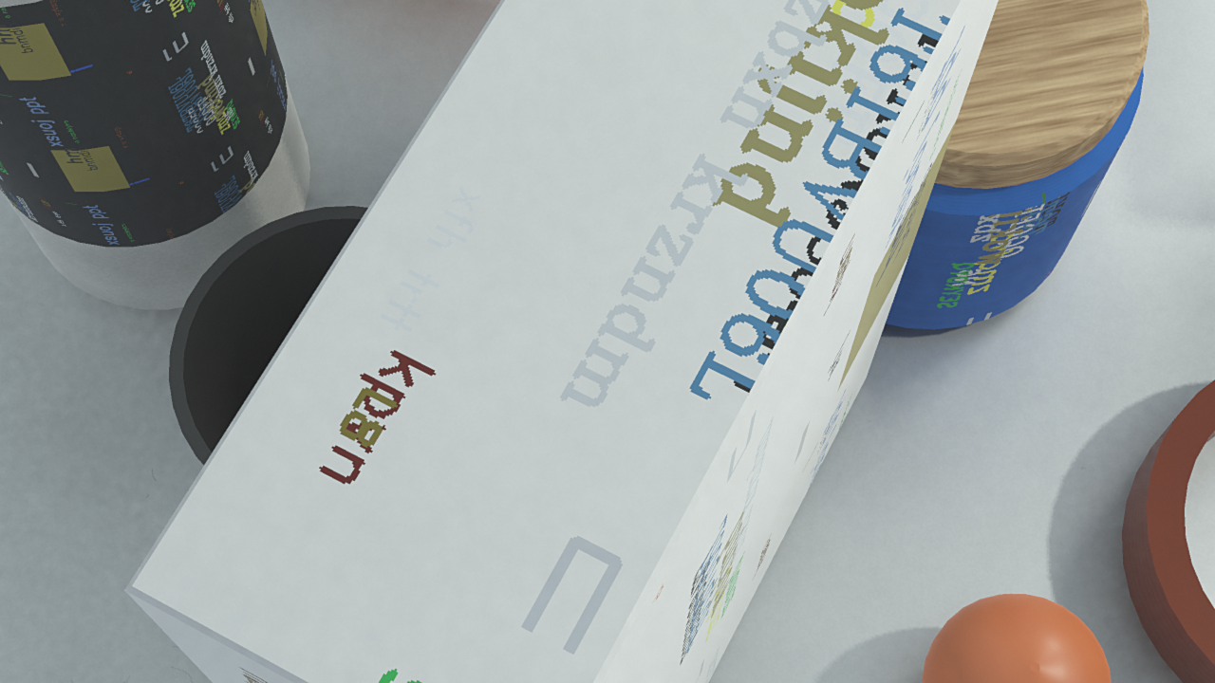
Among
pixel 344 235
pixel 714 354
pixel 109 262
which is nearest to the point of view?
pixel 714 354

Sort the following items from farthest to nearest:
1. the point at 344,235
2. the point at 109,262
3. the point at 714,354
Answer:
the point at 109,262
the point at 344,235
the point at 714,354

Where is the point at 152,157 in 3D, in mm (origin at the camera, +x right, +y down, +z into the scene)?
(-101, -41, 433)

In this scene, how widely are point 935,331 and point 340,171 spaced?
163 millimetres

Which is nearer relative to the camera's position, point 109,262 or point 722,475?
point 722,475

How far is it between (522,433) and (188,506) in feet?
0.143

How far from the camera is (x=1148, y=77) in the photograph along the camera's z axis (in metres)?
0.531

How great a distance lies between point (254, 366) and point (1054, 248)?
19.4cm

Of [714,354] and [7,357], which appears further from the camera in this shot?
[7,357]

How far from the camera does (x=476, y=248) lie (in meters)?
0.261

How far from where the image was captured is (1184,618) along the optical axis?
45.2cm

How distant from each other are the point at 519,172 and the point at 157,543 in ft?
0.226

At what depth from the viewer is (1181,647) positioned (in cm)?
45.8

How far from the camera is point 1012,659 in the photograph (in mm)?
430

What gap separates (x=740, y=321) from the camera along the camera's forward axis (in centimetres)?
25.7

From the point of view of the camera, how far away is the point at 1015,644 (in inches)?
16.99

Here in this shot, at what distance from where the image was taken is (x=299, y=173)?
19.90 inches

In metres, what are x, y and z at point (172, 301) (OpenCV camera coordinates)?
(-0.112, -0.010, 0.502)

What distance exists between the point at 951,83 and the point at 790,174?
2.50 inches

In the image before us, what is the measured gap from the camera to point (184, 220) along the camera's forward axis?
464mm

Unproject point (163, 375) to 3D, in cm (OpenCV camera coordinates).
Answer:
(-11.4, 0.9, 50.0)

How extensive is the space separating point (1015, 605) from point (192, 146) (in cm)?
21.3

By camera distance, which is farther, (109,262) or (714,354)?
(109,262)
